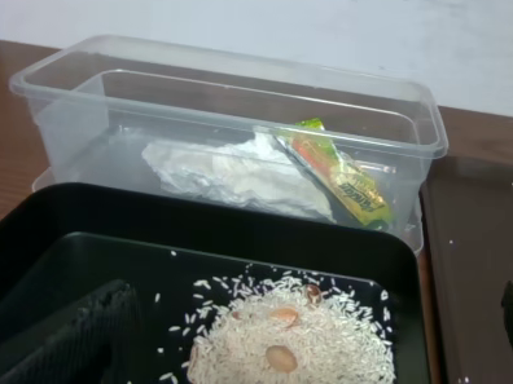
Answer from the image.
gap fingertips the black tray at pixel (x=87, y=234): 11 inches
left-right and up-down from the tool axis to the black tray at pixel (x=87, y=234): 7 inches left; 5 inches down
